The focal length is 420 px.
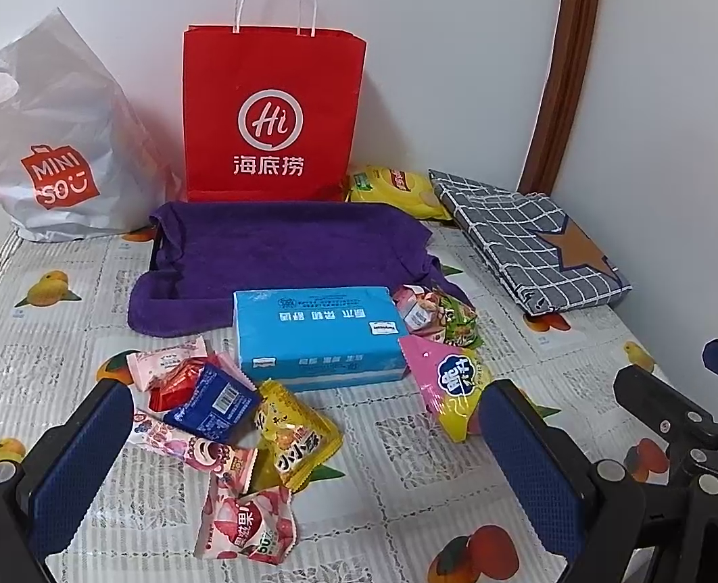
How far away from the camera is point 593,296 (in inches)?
21.65

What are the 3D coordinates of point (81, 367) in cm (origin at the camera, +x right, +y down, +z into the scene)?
(-26.2, 7.9, 32.9)

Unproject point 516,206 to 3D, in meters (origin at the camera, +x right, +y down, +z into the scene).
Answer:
(0.302, -0.156, 0.739)

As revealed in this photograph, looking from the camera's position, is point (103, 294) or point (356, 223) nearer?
point (103, 294)

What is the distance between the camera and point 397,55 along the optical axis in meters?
0.598

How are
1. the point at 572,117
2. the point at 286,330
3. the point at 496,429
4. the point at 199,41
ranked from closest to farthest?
the point at 496,429, the point at 286,330, the point at 199,41, the point at 572,117

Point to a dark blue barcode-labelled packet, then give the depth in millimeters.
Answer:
[213, 398], 291 millimeters

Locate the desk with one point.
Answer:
[416, 477]

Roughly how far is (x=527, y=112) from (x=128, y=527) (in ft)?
2.934

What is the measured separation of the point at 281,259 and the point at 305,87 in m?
0.222

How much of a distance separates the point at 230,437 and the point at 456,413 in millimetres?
188

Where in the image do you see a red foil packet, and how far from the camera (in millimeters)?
[177,382], 303 millimeters

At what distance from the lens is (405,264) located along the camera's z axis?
1.739 feet

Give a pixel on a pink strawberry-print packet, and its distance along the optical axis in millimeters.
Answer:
[246,528], 236 millimeters

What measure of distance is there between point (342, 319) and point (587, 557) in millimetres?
324

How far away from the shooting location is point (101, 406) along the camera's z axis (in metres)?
0.085

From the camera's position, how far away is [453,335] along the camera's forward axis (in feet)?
1.388

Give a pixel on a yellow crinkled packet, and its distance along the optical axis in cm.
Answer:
(297, 433), 29.4 cm

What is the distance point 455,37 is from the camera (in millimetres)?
603

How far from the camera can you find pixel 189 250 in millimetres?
492

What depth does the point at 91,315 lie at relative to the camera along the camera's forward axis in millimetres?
381

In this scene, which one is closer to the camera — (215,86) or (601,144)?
(215,86)
